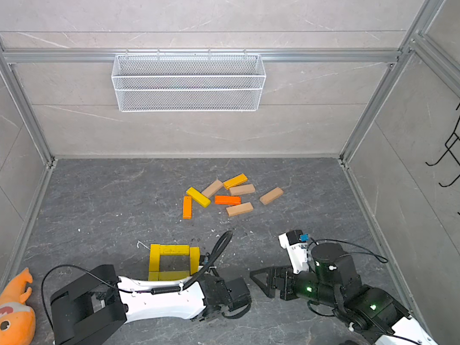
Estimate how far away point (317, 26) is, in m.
0.887
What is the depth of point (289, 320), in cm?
84.5
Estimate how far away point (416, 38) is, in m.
0.873
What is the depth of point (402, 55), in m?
0.926
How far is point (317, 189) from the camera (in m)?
1.140
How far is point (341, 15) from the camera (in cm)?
86.6
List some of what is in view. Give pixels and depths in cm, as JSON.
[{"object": "tan wooden block", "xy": [267, 197], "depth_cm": 109.9}, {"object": "orange block upright", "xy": [187, 200], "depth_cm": 108.4}, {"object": "white wire mesh basket", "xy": [140, 87], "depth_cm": 89.8}, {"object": "tan wooden block", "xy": [249, 188], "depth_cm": 112.8}, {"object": "tan wooden block angled", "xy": [212, 189], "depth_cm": 112.6}, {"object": "orange block flat", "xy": [218, 199], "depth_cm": 109.7}]
